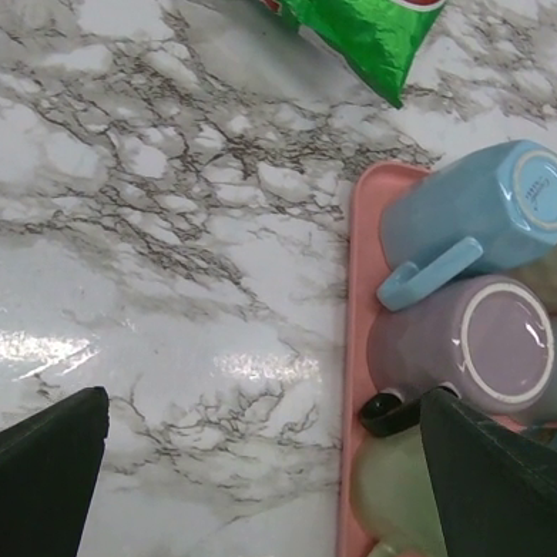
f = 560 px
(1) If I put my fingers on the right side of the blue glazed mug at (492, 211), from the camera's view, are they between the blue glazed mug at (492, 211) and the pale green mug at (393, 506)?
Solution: no
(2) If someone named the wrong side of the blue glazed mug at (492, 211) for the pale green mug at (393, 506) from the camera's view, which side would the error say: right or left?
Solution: right
